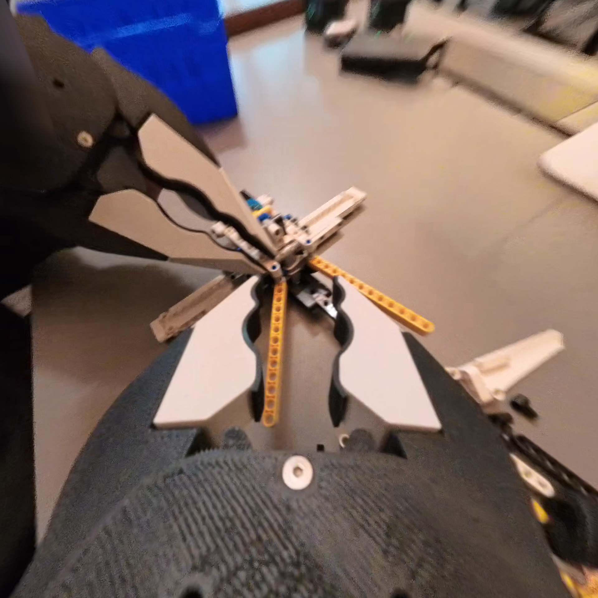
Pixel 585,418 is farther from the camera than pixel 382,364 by 8.3 centimeters.
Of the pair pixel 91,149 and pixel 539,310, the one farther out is pixel 539,310.
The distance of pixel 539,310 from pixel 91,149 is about 31.0 centimeters.
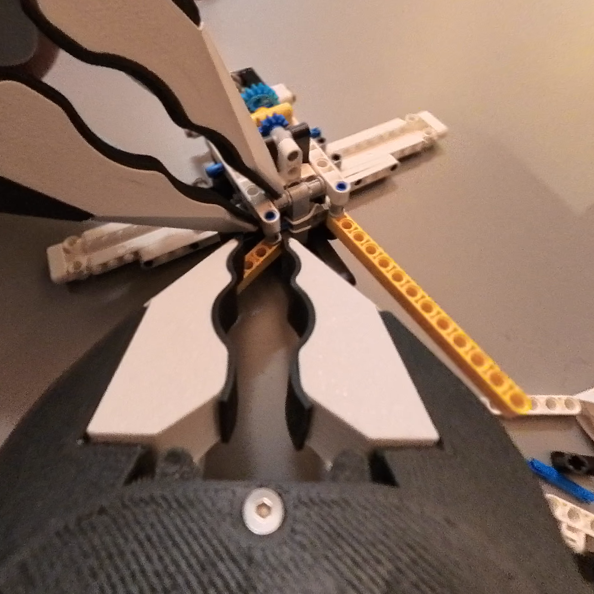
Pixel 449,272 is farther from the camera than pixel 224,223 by 5.8 centimeters.
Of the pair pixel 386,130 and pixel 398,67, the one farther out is pixel 398,67.
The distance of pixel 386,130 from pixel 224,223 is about 13.2 centimeters.
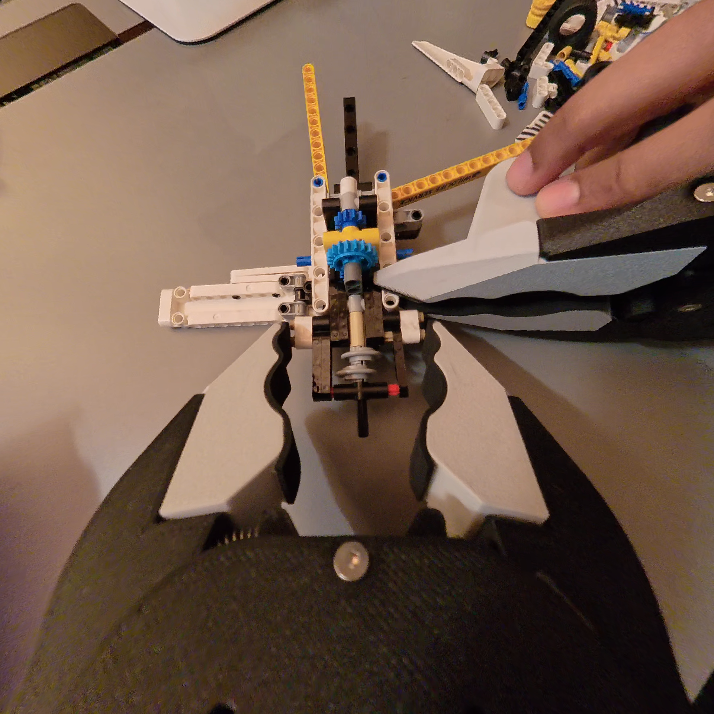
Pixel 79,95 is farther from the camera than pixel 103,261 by 6.3 centimeters.
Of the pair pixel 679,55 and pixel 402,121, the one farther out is pixel 402,121.
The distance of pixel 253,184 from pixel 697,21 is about 21.8 centimeters.
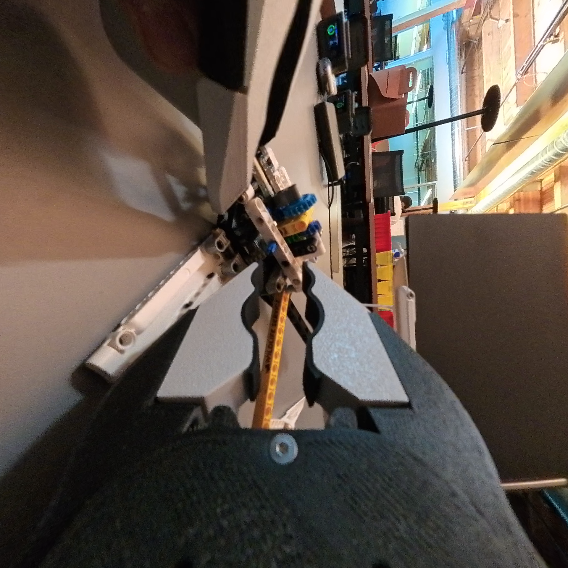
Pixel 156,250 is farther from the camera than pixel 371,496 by 6.9 centimeters.
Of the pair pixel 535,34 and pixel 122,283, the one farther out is pixel 535,34.
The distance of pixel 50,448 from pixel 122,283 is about 5.7 centimeters.
